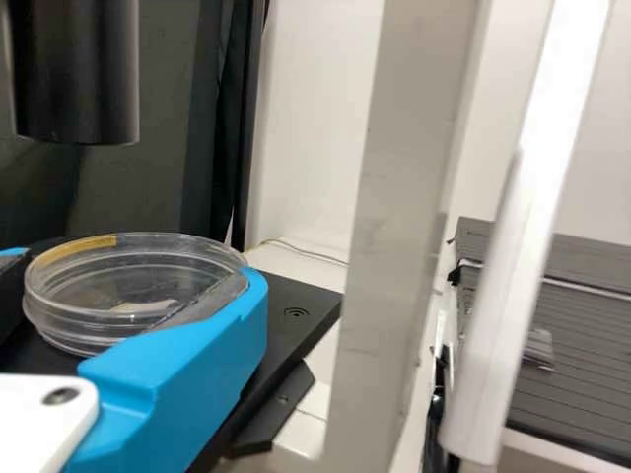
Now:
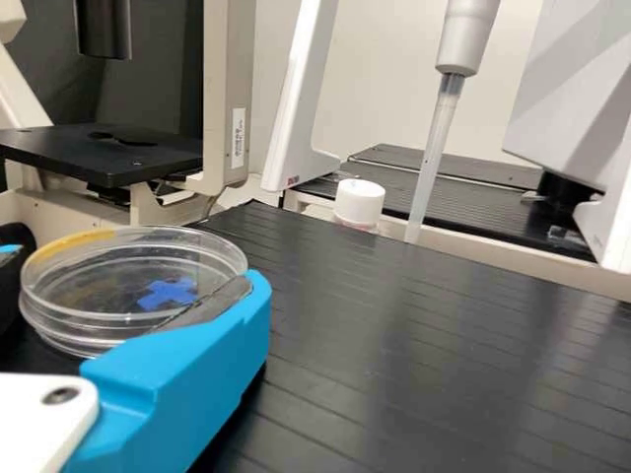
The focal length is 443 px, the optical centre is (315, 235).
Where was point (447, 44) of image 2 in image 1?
out of view
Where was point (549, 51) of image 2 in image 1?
out of view
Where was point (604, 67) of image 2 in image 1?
out of view
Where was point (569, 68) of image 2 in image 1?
out of view
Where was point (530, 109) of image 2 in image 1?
out of view
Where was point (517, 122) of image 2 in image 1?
out of view
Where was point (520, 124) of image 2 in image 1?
out of view
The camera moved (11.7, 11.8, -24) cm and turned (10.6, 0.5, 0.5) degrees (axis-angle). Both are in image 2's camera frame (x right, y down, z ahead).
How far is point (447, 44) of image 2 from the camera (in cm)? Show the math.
Match in image 1: out of view, so can't triangulate
Depth ≈ 33.7 cm
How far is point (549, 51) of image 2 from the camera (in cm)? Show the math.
Match in image 1: out of view, so can't triangulate
Depth ≈ 52.3 cm
